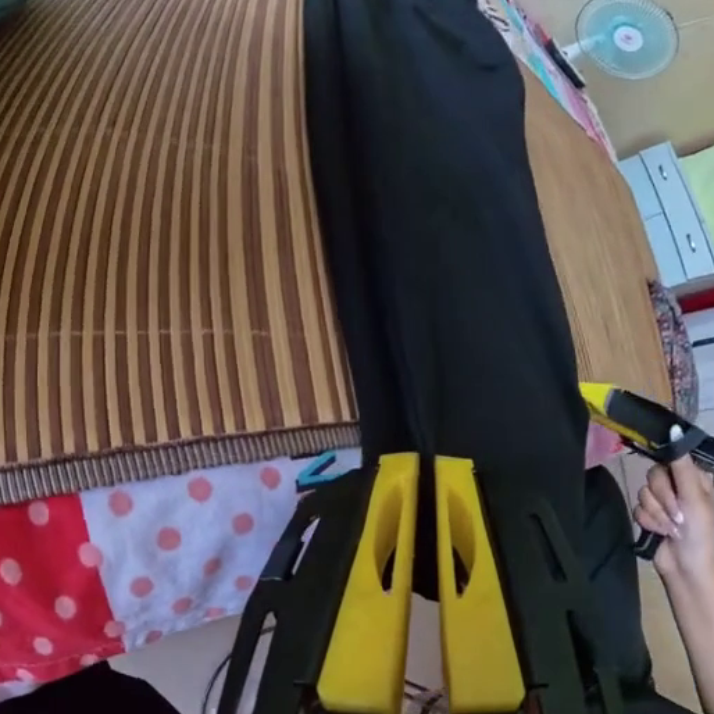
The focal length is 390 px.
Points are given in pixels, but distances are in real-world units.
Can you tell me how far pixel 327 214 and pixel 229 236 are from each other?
55mm

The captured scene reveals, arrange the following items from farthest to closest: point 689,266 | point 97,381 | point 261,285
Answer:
1. point 689,266
2. point 261,285
3. point 97,381

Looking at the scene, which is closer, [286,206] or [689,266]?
[286,206]

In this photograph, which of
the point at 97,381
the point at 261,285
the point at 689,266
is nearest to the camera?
the point at 97,381

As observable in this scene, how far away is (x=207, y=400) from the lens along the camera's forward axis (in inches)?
5.85

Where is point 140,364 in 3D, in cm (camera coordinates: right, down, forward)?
(-8.1, -0.1, 13.8)

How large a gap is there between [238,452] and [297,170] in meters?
0.15

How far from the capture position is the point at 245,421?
15.5cm

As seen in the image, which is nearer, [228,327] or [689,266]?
[228,327]

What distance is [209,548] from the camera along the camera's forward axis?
0.14 meters

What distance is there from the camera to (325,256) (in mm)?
208

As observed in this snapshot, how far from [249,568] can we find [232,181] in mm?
180

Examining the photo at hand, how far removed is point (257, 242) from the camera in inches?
7.31

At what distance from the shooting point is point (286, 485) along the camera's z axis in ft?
0.53

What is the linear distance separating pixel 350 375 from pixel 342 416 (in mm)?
27

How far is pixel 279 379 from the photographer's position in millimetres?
170

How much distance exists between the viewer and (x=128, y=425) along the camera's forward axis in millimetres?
129

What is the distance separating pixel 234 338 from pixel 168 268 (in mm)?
41

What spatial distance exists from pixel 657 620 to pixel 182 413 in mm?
1521

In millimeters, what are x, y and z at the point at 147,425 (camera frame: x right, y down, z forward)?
(-77, 21, 133)

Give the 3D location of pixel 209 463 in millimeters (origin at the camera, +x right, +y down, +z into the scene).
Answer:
(-58, 37, 142)

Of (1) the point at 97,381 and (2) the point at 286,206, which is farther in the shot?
(2) the point at 286,206

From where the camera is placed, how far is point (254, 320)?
17.2cm
